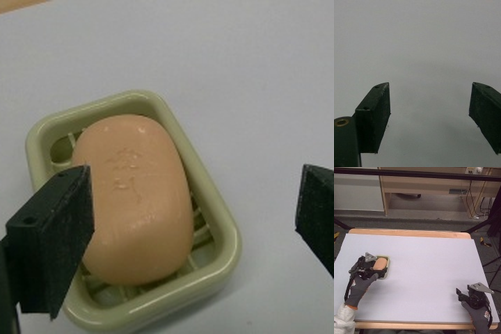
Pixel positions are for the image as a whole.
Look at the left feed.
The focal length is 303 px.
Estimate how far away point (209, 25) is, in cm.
27.1
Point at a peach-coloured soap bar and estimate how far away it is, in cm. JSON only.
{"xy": [137, 199], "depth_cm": 13.1}
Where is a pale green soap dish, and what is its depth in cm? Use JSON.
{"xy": [220, 215], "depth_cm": 14.3}
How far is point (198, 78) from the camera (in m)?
0.236
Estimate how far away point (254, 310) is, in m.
0.150
